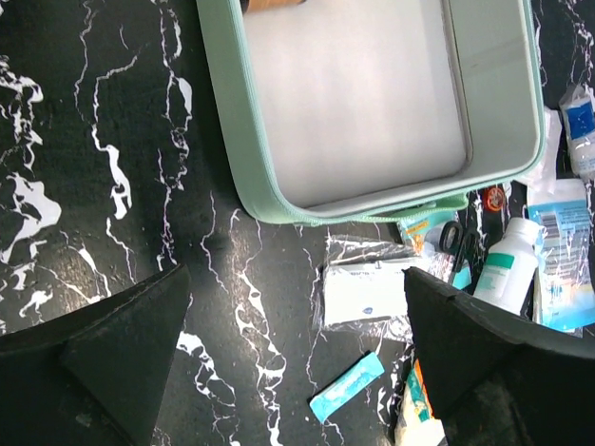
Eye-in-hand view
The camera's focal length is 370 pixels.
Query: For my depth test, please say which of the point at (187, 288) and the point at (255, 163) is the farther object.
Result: the point at (255, 163)
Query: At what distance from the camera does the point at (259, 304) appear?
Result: 304 millimeters
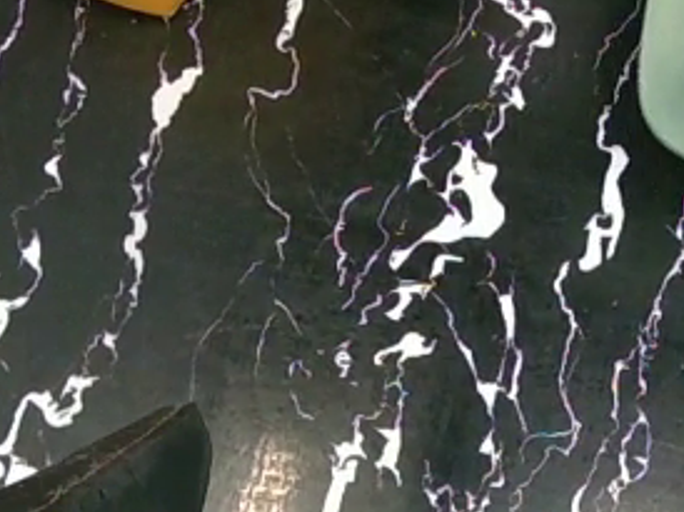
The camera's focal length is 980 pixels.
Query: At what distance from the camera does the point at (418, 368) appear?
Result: 370 millimeters
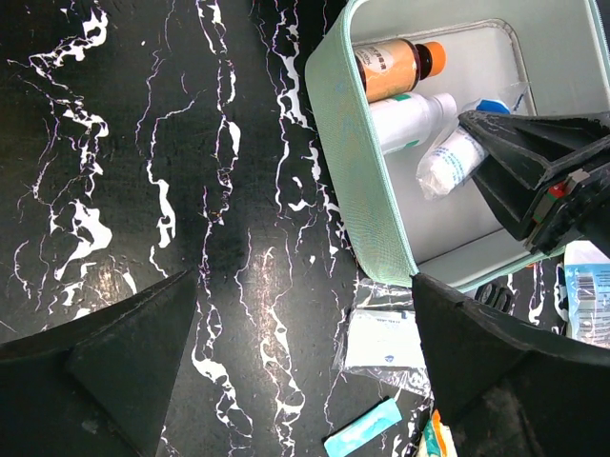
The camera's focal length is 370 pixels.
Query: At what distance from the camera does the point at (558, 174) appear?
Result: 216 millimeters
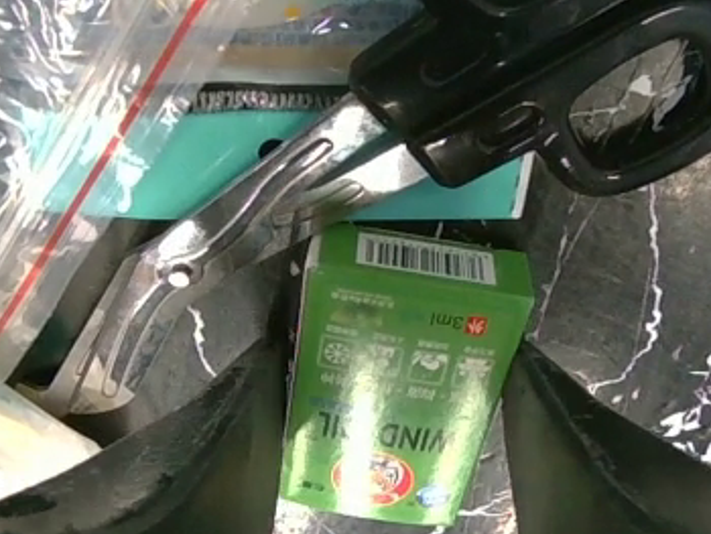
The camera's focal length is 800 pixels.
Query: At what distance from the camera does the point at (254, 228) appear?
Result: 127 millimeters
